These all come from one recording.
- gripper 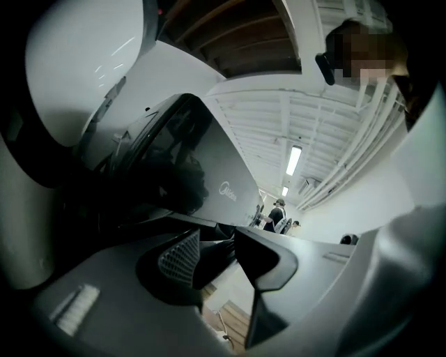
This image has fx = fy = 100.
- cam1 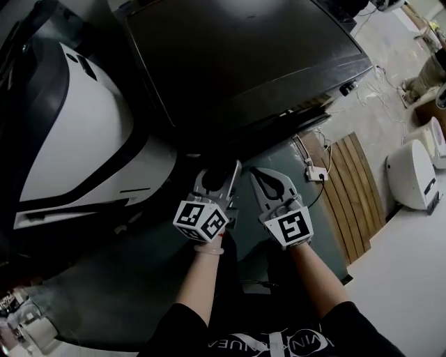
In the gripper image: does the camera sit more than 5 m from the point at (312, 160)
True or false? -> false
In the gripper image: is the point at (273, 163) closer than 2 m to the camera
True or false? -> false
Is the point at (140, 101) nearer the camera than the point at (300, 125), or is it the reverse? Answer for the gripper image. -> point at (140, 101)
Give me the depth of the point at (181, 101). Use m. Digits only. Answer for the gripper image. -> 0.07
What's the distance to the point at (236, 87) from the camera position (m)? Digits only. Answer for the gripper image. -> 1.42
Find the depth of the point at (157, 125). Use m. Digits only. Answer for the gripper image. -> 0.07
